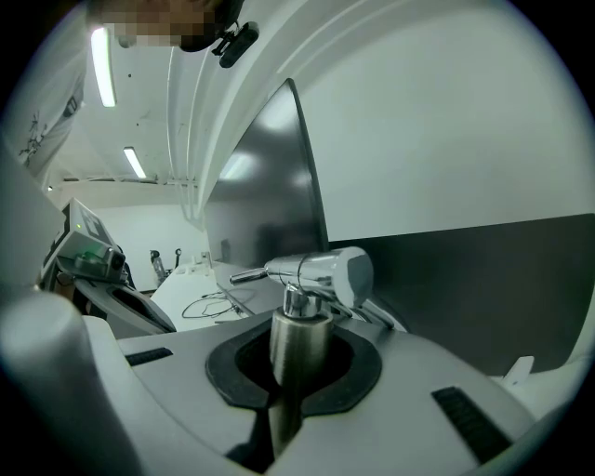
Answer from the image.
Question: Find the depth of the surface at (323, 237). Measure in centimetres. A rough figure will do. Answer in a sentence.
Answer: The z-distance from the camera to the surface at (323, 237) is 12 cm.

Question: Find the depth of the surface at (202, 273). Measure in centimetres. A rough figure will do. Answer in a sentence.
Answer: The z-distance from the camera to the surface at (202, 273) is 146 cm.

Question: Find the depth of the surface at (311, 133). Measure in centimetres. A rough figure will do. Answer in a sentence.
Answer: The z-distance from the camera to the surface at (311, 133) is 38 cm.

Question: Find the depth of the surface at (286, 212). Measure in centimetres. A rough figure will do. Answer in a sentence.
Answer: The z-distance from the camera to the surface at (286, 212) is 15 cm.

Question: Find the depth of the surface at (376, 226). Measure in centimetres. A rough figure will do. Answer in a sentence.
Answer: The z-distance from the camera to the surface at (376, 226) is 27 cm.

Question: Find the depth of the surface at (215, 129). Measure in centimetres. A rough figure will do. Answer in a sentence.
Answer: The z-distance from the camera to the surface at (215, 129) is 111 cm.

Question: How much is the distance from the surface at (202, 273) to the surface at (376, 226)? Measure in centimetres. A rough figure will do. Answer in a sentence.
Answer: A string stretched from the surface at (202, 273) to the surface at (376, 226) would measure 183 cm.

